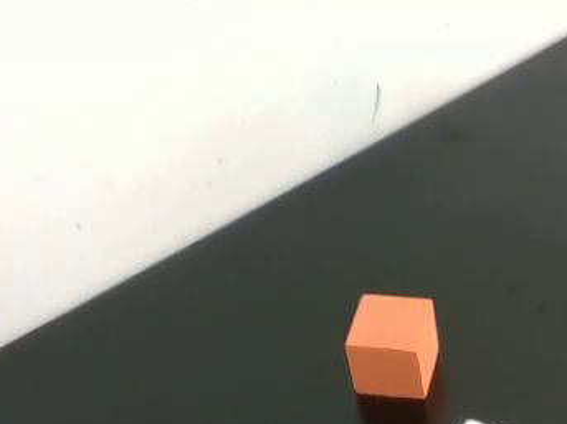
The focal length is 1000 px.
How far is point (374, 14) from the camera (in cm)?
63.8
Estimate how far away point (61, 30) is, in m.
0.520
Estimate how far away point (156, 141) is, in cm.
58.5
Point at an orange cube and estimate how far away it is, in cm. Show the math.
Location: (392, 340)
Opposite edges: (388, 397), (395, 296)
Size in pixels = √((395 − 388)² + (397 − 296)²) = 101 px
Physical size ≈ 5.0 cm
Distance = focal length × physical size / size in pixels = 1000 × 5.0 / 101 = 49.5 cm
